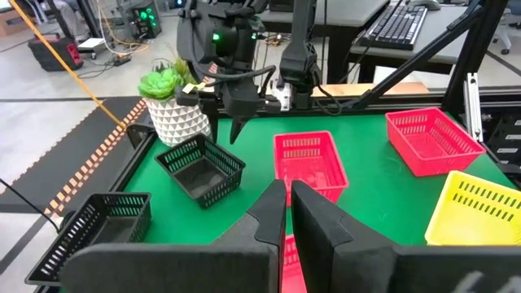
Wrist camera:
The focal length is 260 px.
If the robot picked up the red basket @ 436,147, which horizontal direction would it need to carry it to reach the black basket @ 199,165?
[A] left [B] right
A
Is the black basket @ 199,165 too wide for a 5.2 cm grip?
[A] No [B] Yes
B
